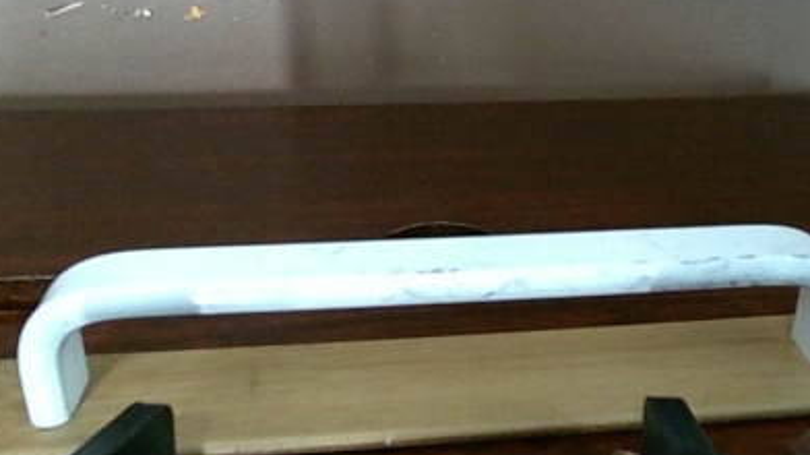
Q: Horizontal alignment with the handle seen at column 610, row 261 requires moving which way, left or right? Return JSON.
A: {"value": "right"}
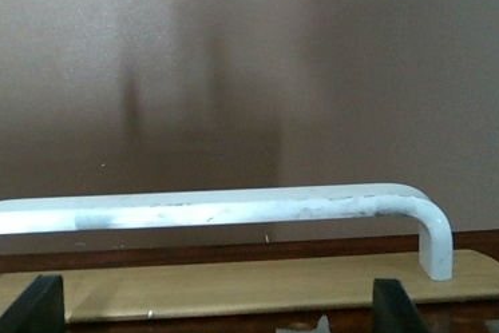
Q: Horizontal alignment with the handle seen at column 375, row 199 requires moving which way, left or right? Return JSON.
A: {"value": "right"}
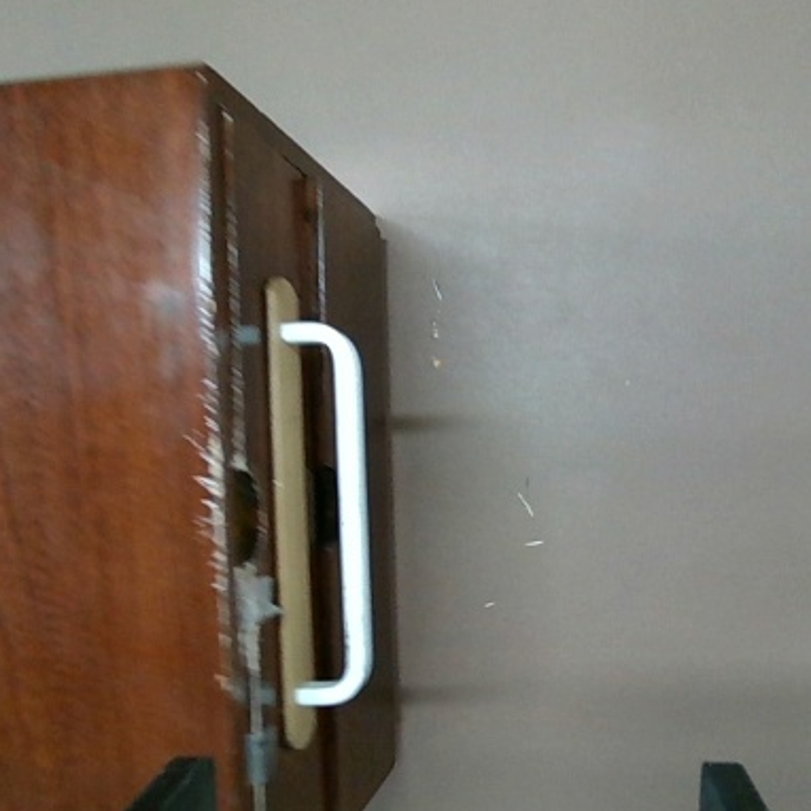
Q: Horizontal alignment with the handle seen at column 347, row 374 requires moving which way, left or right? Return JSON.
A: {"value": "left"}
